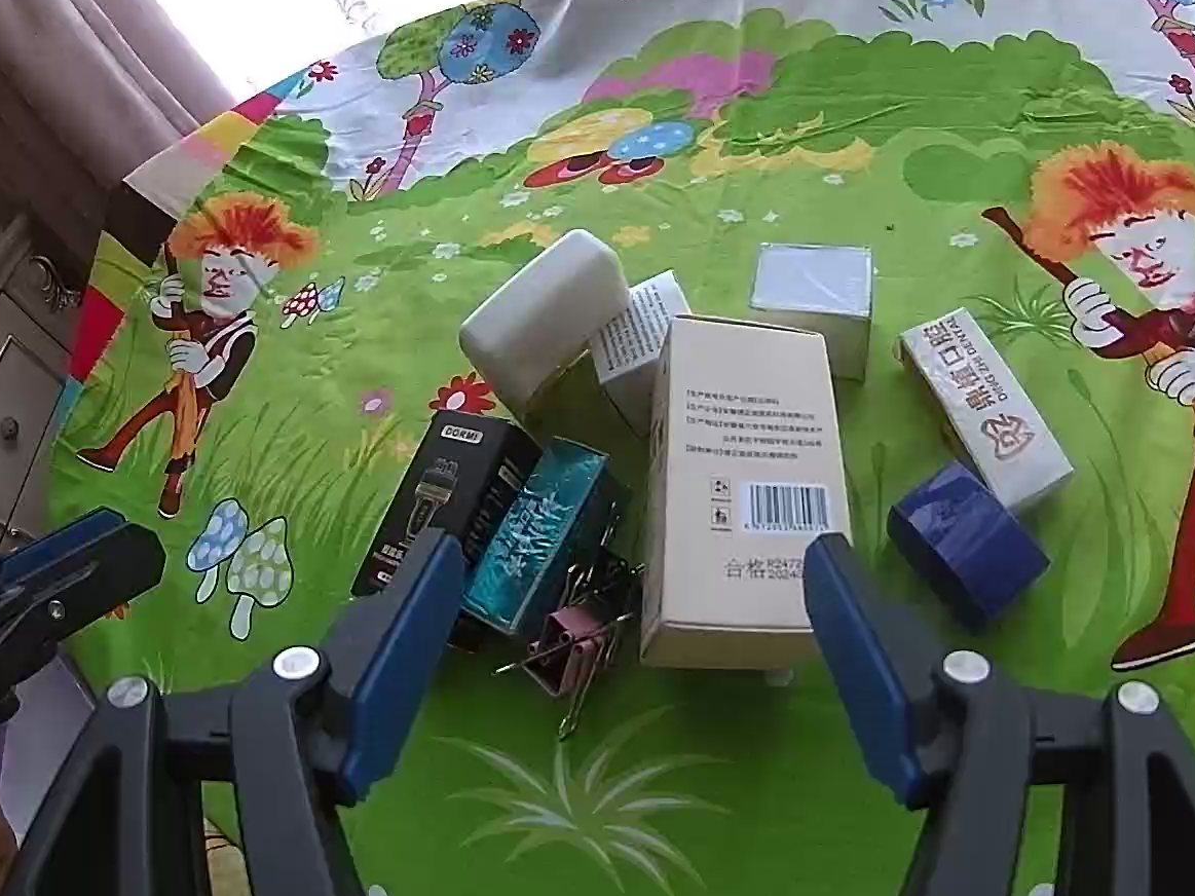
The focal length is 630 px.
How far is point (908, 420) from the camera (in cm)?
21.8
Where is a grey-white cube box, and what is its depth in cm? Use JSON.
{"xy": [816, 287], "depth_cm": 21.6}
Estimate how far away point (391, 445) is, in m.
0.293
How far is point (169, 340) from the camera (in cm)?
38.8
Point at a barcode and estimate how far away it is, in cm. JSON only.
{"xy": [776, 510], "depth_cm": 15.7}
